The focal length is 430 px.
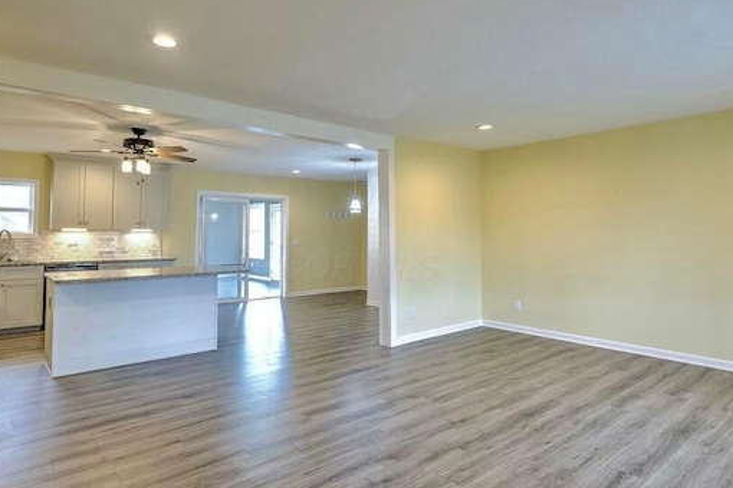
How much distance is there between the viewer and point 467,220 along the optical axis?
643 cm

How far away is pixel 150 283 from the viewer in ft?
15.1

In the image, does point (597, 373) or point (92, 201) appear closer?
point (597, 373)

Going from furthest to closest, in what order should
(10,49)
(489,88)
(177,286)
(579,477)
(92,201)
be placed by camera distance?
(92,201) → (177,286) → (489,88) → (10,49) → (579,477)

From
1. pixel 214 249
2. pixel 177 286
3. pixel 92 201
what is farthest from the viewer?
pixel 214 249

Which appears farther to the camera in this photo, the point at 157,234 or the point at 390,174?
the point at 157,234

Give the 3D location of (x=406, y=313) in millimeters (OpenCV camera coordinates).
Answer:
(499, 904, 5568)

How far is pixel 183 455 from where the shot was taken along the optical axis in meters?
2.56

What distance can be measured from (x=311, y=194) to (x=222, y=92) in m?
5.98

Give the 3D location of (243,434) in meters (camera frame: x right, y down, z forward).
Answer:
(-0.84, 1.31, 2.87)

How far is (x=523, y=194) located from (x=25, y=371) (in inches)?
245

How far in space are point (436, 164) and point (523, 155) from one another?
4.03ft

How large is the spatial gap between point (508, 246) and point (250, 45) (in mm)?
4607

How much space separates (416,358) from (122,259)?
5.28 meters

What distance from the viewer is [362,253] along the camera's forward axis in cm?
1072

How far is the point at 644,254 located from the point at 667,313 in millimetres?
681

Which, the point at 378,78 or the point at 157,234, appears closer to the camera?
the point at 378,78

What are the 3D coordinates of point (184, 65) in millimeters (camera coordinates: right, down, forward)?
(-1333, -1301, 3183)

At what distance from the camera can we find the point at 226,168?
805cm

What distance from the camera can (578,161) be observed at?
5.59m

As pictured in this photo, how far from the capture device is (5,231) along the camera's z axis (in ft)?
20.0

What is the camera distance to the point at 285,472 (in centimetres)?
240

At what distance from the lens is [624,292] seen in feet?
17.1
